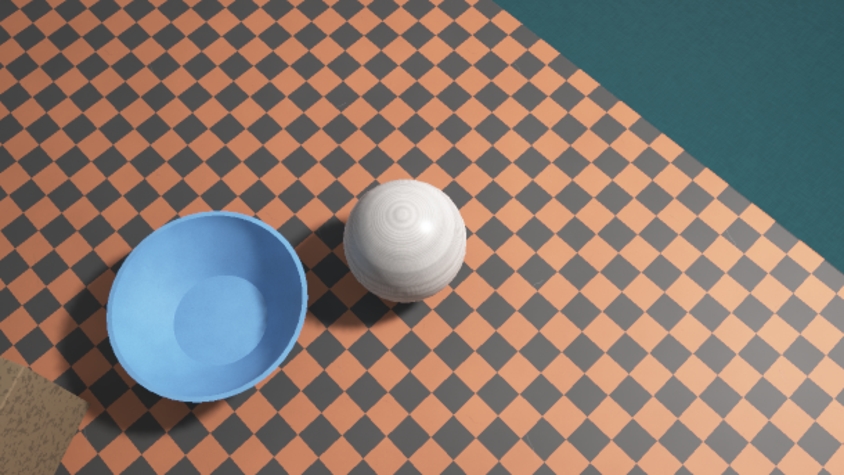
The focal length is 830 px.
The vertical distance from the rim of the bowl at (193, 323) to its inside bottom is 29 millimetres.
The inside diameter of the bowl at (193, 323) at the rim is 101 millimetres.
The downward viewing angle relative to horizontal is 66°.
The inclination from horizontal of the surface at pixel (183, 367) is 44°.
